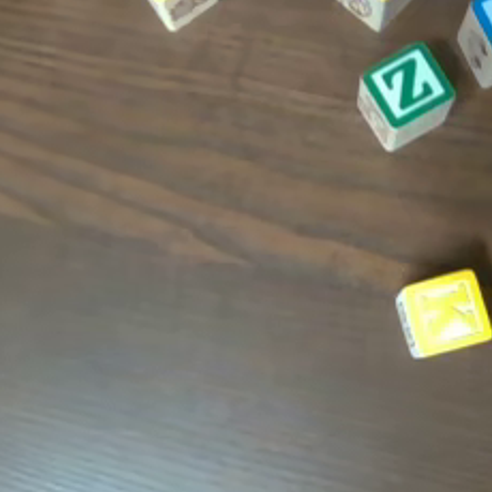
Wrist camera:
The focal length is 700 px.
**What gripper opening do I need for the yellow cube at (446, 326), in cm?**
Looks like 3.3 cm.

